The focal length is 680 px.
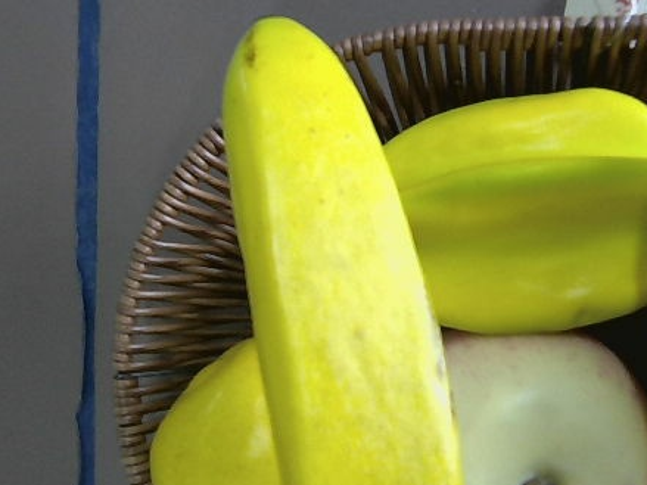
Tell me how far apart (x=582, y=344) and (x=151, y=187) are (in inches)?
6.85

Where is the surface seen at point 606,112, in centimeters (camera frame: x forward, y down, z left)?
(19.2, -3.6, -7.9)

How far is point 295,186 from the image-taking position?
0.373ft

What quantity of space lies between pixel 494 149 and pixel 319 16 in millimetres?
102

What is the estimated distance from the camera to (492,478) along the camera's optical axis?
0.18 metres

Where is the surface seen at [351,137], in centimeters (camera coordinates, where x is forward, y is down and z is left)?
(11.9, -1.8, -0.5)

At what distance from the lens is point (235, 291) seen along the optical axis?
0.26 metres

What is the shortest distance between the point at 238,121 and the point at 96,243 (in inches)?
7.13

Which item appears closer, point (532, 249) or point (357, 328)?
point (357, 328)

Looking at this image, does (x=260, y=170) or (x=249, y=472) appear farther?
(x=249, y=472)

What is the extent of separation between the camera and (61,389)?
291 mm

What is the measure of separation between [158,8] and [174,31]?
0.01 meters

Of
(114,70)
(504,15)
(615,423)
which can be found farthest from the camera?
(114,70)

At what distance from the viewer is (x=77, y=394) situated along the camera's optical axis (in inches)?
11.41

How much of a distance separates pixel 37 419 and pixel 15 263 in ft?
0.22

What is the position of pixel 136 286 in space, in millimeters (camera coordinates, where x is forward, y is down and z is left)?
(235, 15, 65)

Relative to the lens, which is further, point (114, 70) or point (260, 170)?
point (114, 70)

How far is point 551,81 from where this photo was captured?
0.708 ft

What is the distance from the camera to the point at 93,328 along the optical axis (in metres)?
0.29

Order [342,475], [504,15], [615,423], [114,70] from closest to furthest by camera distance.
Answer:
1. [342,475]
2. [615,423]
3. [504,15]
4. [114,70]

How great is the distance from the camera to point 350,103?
0.404 feet

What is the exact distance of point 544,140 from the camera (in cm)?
19.0

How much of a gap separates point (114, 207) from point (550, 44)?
17.9 centimetres
